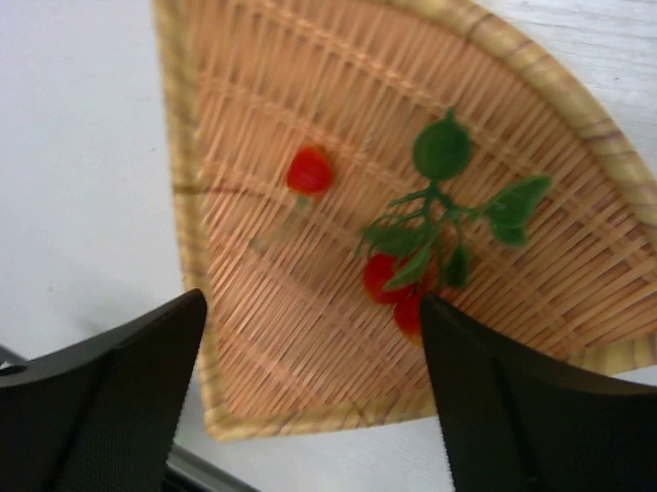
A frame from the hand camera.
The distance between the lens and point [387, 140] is 16.8 centimetres.
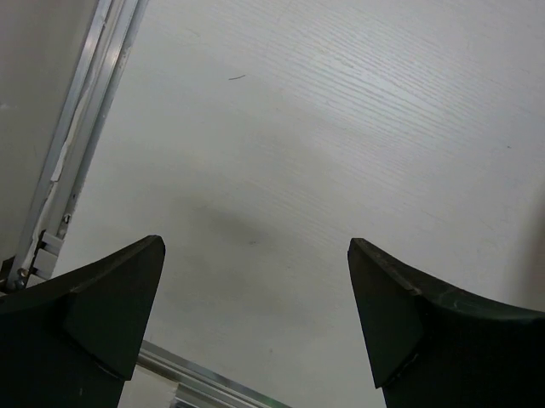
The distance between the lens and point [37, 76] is 27.3 centimetres.
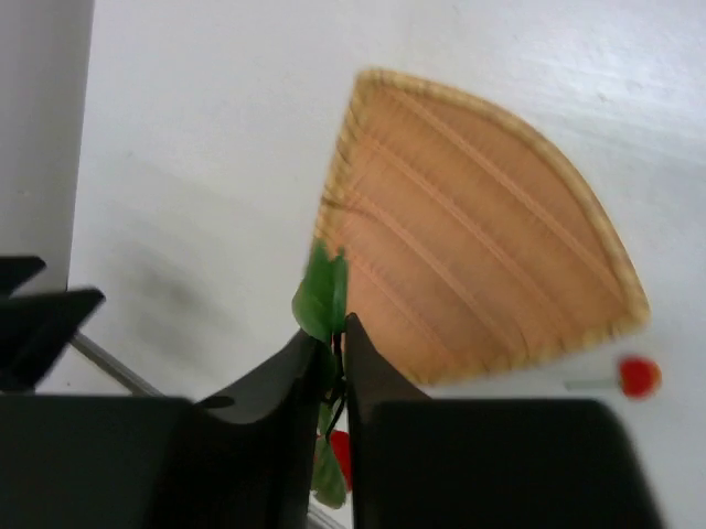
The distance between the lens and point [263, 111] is 37.3 centimetres.
